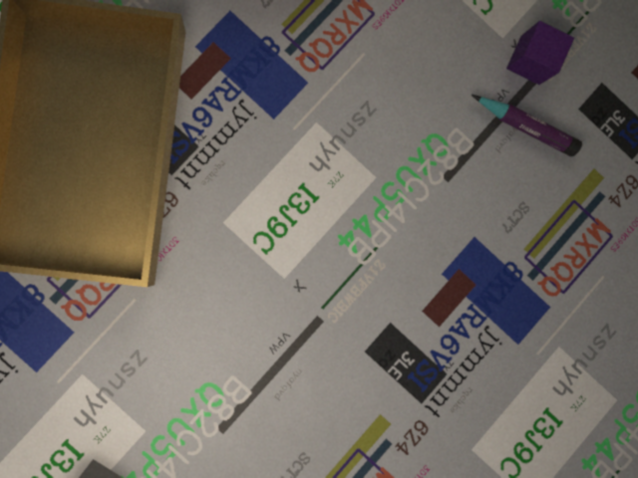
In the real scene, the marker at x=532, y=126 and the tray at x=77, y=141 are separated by 0.442 m, point to point.
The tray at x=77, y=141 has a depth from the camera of 0.515 m.
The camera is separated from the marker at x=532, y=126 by 0.560 m.
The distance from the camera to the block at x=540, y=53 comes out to 0.541 m.
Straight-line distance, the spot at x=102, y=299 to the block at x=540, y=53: 0.477 m.
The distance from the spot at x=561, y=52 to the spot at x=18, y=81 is 0.517 m.
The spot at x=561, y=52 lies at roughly 0.544 m from the camera.
